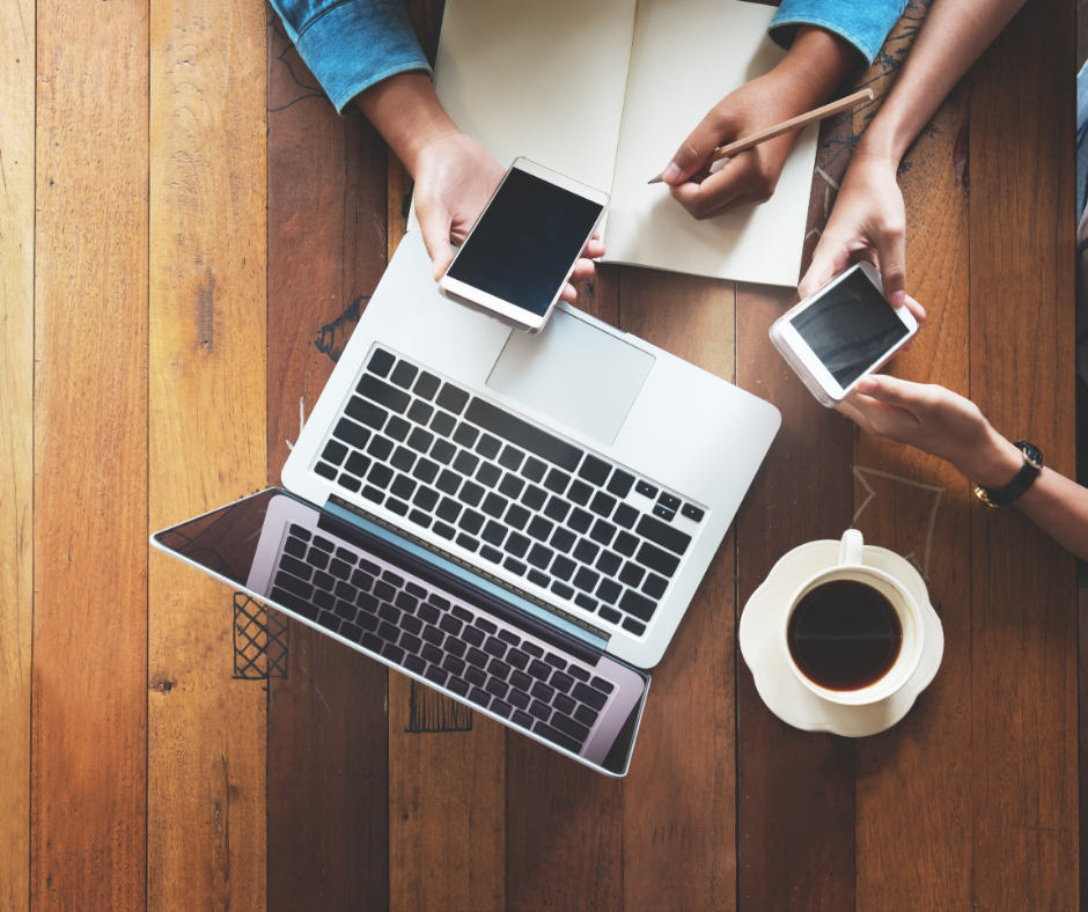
Need depth of pixel <344, 716> from the camera. [m] Reply in plain English.

Close to 0.691 meters.

How far away from the viewer does the laptop keyboard @ <508, 491> sit, in m? Reply in plain English.

Its depth is about 0.639 meters.

how far apart the pencil @ <788, 126> and pixel <596, 651>
[m] Reply in plain English.

I'd say 0.386 meters.

Depth estimate for the laptop @ <499, 509>, please. [m] Reply in plain English.

The camera is 0.641 meters from the laptop @ <499, 509>.

Estimate the distance that separates the white saucer @ <785, 679> and the white cup @ <899, 605>. [m] Reply in plain English.

Close to 0.102 meters.

How far away from the viewer does the white cup @ <899, 605> sit, in m? Reply in plain English.

Depth: 0.638 meters.

Please determine how far apart the laptop keyboard @ <508, 491> and the laptop @ <499, 509> are. [m] Reply in plain English.

I'd say 0.015 meters.

